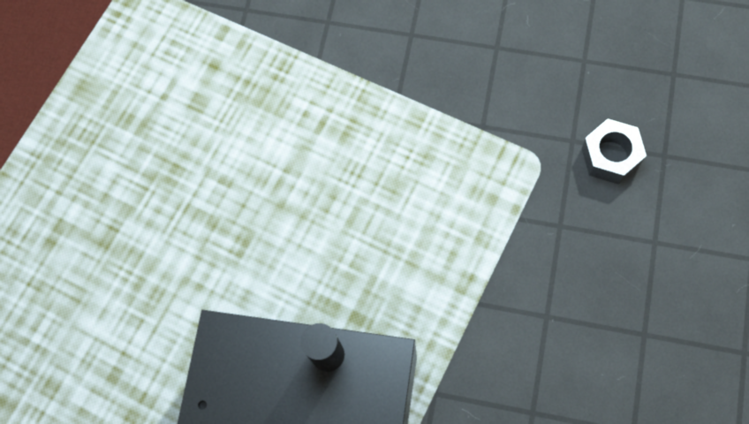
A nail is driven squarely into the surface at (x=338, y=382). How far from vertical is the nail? about 0 deg
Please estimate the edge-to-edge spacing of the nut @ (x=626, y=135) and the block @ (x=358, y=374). about 16 centimeters
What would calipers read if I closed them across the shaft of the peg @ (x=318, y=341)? about 2 centimeters
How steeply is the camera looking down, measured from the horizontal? about 72 deg
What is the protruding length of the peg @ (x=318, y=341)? about 4 centimeters
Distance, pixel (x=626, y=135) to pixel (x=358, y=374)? about 22 centimeters
